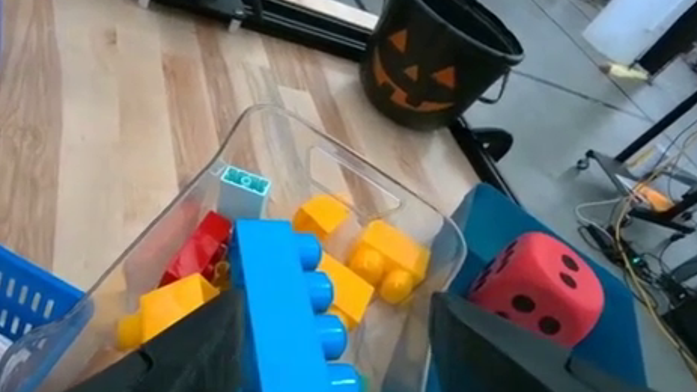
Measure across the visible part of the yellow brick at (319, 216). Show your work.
Physical size ≈ 3.3 cm
Endpoints: (306, 203), (333, 231)
Apparent size = sqrt((333 - 306)^2 + (231 - 203)^2) = 39 px
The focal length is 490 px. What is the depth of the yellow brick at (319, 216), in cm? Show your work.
Distance = focal length * physical size / apparent size = 490 * 3.3 / 39 = 41.5 cm
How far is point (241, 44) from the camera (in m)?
0.59
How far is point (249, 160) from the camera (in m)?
0.37
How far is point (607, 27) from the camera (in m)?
4.70
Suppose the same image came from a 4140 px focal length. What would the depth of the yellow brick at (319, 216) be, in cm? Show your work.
Distance = focal length * physical size / apparent size = 4140 * 3.3 / 39 = 350.3 cm
